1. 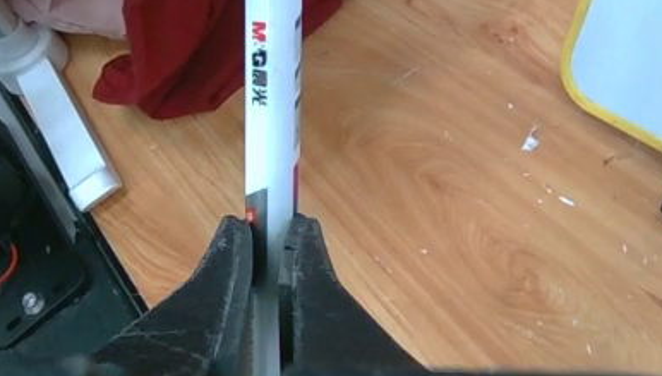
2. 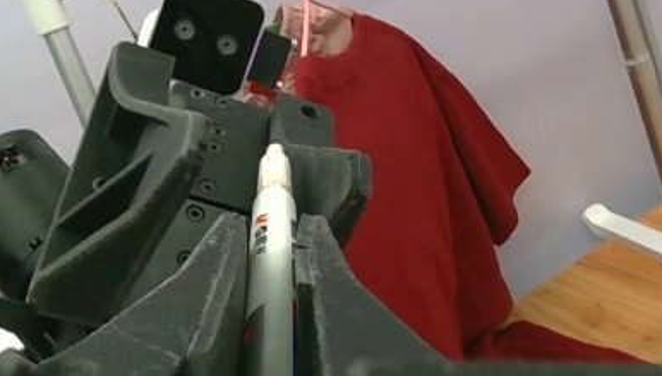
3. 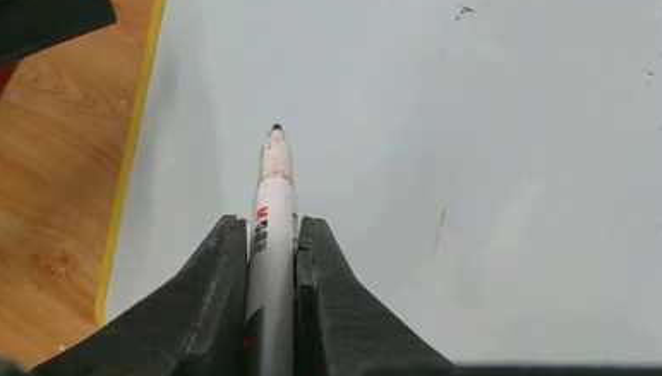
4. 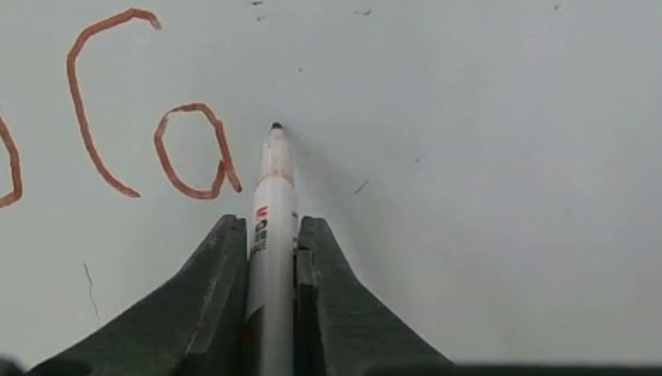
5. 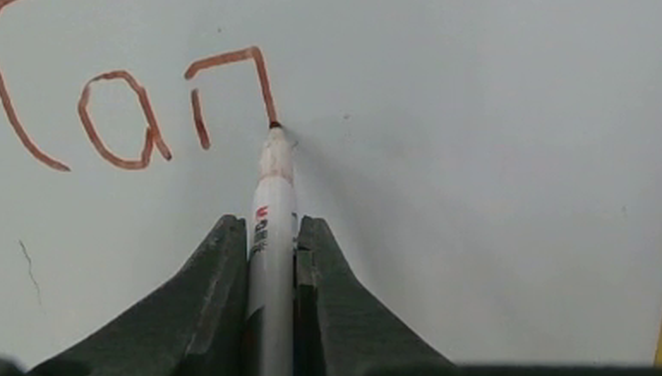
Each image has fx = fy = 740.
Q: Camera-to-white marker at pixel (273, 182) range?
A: 16.3 cm
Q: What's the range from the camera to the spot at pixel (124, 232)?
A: 21.0 cm
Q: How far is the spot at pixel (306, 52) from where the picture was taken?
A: 18.5 cm
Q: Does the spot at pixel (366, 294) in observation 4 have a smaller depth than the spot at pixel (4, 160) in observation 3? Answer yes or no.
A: yes
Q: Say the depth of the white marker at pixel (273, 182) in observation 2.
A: 15.9 cm
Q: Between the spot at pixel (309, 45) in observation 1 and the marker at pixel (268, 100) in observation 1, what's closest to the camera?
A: the marker at pixel (268, 100) in observation 1
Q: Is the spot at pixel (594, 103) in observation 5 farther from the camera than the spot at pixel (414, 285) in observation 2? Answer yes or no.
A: no
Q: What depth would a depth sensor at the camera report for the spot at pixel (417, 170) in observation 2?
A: 70.7 cm
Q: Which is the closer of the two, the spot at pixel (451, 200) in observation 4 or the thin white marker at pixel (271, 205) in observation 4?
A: the thin white marker at pixel (271, 205) in observation 4
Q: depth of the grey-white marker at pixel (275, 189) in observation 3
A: 16.4 cm
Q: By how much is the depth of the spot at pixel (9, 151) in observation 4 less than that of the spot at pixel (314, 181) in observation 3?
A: 12.2 cm
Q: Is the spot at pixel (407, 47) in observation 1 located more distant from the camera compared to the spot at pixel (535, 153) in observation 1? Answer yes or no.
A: yes
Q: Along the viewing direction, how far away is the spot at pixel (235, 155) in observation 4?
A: 19.9 cm
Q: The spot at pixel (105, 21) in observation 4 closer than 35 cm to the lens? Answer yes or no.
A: yes
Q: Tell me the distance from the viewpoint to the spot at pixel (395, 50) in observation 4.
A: 18.5 cm
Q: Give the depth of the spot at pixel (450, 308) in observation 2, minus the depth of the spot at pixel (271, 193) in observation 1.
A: 59.3 cm
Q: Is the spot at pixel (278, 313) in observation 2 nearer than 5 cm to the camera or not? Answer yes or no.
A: no
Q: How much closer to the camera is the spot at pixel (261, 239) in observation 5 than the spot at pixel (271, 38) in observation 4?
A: 5.0 cm
